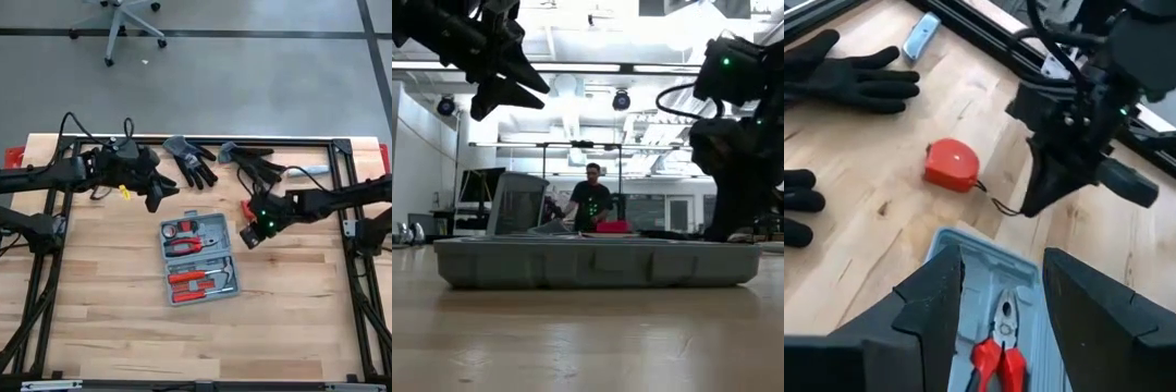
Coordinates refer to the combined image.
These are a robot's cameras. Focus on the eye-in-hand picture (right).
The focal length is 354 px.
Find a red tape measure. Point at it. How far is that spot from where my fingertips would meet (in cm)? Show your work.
Where the fingertips would meet: pixel (1001, 260), depth ≈ 11.0 cm
Red tape measure: pixel (948, 164), depth ≈ 38.5 cm
Forward = object depth - fingertip depth = 38.5 - 11.0 = 27.5 cm
Right of the fingertips ≈ -3.2 cm
Down from the fingertips ≈ -5.6 cm
Total distance = sqrt(forward^2 + right^2 + down^2) = sqrt(27.5^2 + (-3.2)^2 + (-5.6)^2) = 28.2 cm
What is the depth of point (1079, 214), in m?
0.461
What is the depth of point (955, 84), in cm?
50.3
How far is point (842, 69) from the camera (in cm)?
39.0
